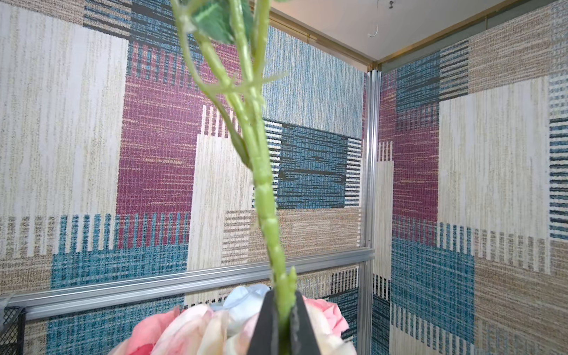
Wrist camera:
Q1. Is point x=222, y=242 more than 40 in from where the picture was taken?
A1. nope

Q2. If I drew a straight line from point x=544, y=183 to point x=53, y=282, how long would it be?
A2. My estimate is 34.7 in.

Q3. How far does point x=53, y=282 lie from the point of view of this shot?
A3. The depth is 15.3 in.

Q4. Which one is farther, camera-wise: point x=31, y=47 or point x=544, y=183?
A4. Point x=544, y=183 is more distant.

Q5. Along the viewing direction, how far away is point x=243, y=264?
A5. Close to 21.2 in.

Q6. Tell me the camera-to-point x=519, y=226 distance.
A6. It's 18.6 in away.

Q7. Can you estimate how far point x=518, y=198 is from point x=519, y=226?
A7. Roughly 2.1 in in a straight line.

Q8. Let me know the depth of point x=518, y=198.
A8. The depth is 18.6 in.

